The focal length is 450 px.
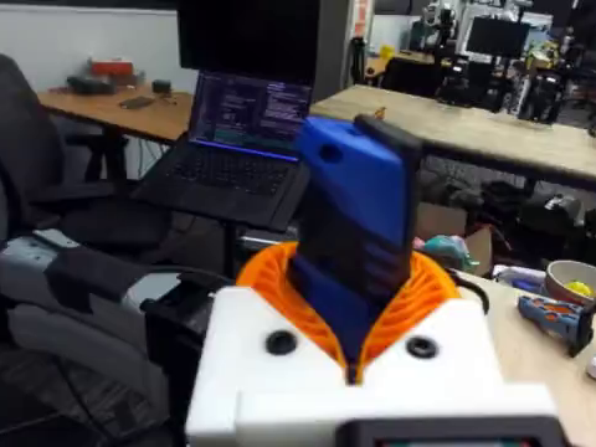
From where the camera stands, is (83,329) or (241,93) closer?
(83,329)

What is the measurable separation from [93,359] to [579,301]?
0.785 metres

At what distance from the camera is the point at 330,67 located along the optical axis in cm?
303.2

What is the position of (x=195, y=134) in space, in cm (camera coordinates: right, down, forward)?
(-26.4, -23.2, 120.9)

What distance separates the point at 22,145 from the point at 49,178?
0.489 feet

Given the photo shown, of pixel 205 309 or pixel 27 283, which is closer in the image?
pixel 205 309

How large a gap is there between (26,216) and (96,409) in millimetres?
649

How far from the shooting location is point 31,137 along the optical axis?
1.604 m

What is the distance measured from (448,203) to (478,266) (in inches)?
70.20

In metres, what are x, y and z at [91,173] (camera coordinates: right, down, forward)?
(-0.904, -0.223, 2.091)

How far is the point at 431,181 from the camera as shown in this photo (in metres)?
2.839

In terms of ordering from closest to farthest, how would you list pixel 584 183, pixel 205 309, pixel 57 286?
pixel 205 309 < pixel 57 286 < pixel 584 183

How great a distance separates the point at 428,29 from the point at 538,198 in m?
2.629

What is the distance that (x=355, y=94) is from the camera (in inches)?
106.31

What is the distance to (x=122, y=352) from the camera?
43.8cm

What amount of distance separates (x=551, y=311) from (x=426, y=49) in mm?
4429

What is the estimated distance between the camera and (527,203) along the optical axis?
2.537m

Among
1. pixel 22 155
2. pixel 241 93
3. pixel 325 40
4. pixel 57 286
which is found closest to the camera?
pixel 57 286

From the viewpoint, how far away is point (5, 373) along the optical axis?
165.3cm

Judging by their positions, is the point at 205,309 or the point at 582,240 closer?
the point at 205,309

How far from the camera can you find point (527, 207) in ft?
8.133

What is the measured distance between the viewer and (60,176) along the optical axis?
1.761 meters

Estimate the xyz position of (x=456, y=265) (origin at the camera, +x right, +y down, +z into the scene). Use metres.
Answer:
(0.343, 0.090, 0.959)
